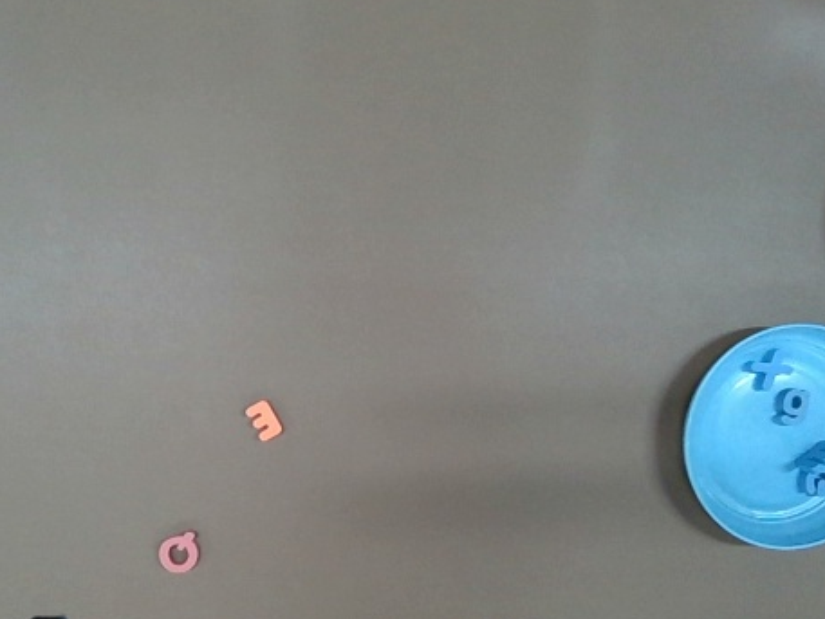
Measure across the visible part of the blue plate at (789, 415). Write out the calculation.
Physical size: about 19.7 cm
Edges: (787, 325), (787, 549)
Size in pixels = 549 - 325 = 224 px
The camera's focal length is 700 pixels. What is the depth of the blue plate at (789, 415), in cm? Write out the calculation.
Depth = focal length * physical size / size in pixels = 700 * 19.7 / 224 = 61.6 cm
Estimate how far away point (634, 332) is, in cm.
61.3
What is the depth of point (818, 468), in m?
0.621
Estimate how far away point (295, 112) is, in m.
0.583
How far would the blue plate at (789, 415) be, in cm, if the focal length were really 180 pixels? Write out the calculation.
Depth = focal length * physical size / size in pixels = 180 * 19.7 / 224 = 15.8 cm
